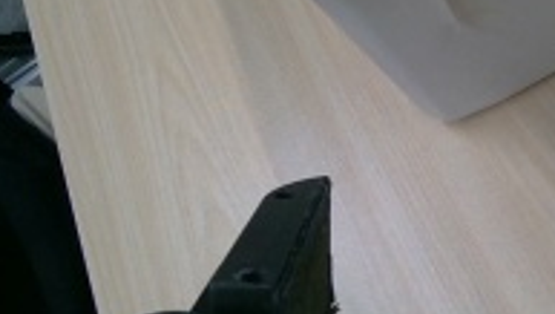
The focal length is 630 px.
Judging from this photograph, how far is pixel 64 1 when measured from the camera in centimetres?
38.2

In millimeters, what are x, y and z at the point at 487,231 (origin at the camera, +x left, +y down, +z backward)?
(-74, 26, -212)

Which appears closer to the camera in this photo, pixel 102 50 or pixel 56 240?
pixel 102 50

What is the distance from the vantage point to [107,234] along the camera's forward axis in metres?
0.307

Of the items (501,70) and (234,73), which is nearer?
(501,70)

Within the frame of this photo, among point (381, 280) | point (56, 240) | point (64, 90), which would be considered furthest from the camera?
point (56, 240)

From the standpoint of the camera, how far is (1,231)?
38.9 centimetres

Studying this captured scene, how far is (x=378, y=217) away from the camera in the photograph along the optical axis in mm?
237

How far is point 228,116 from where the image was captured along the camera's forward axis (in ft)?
0.959

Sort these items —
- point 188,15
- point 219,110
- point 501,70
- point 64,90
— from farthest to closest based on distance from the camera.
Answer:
1. point 64,90
2. point 188,15
3. point 219,110
4. point 501,70

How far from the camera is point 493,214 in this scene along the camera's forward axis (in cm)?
21.3

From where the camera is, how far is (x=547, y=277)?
0.196 meters

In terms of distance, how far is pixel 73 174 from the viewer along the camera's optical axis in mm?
332

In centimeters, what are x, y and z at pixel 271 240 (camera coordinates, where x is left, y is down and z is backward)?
(0.0, 1.1, -8.5)

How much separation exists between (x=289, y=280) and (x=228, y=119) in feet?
0.717

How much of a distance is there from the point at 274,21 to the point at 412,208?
4.60 inches

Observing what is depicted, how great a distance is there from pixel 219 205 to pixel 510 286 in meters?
0.130

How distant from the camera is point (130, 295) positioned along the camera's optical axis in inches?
11.35

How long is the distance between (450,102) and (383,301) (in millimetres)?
76

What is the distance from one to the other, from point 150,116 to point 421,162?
0.142m

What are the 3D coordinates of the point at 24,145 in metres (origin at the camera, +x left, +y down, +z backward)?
(0.164, -0.007, -0.455)

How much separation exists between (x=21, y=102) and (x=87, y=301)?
19.4cm
